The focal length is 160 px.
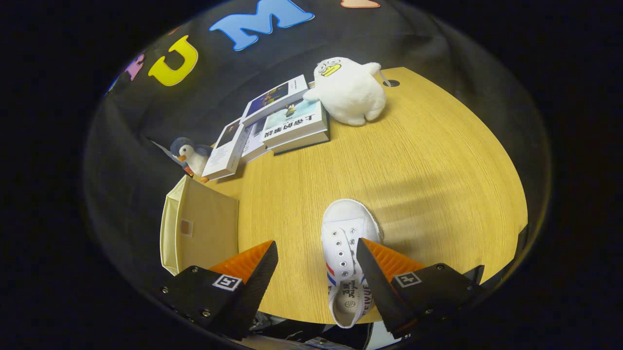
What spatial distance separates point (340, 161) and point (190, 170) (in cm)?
64.8

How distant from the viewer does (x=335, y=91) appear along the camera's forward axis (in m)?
0.288

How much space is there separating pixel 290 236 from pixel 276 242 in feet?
0.123

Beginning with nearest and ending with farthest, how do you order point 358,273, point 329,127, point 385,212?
point 358,273 → point 385,212 → point 329,127

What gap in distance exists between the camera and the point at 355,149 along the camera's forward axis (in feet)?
1.075

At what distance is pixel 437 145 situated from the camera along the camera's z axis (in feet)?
0.792

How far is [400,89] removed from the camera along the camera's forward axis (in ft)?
1.170

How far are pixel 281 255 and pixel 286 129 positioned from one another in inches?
12.44

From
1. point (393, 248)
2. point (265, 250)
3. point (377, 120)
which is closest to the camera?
point (265, 250)

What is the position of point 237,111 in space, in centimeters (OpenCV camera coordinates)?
(-41.2, -41.6, 68.6)

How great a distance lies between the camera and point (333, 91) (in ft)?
0.954

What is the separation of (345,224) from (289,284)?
0.188 m

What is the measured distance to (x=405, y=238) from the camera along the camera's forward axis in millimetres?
205

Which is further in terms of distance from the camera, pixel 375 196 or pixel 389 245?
pixel 375 196

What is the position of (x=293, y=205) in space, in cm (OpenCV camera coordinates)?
(-5.0, 6.0, 33.0)

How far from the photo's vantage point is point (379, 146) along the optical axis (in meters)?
0.305

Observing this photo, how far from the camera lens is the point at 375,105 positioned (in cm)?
29.7

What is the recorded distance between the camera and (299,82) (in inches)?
16.30

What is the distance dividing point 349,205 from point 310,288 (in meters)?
0.191

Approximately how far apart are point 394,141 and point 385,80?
0.951 ft

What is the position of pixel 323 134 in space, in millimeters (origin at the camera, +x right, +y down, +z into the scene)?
(16, -123, 353)

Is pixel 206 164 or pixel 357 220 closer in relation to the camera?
pixel 357 220

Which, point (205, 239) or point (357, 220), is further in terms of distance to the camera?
point (205, 239)
